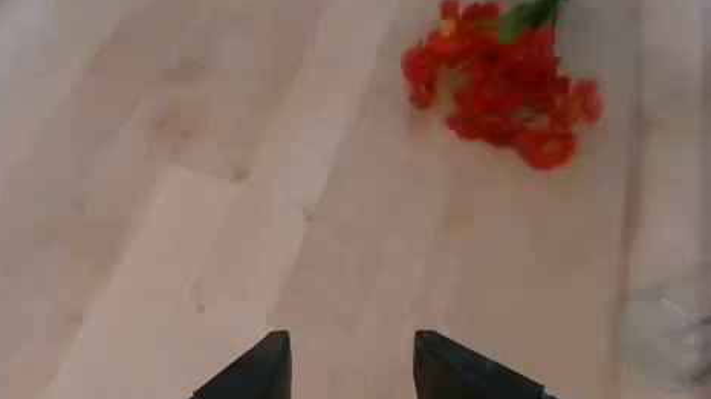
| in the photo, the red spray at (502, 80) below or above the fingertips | Above. |
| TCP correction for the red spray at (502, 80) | 12.5 centimeters right, 6.6 centimeters up. |
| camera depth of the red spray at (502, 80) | 34.3 centimeters. |
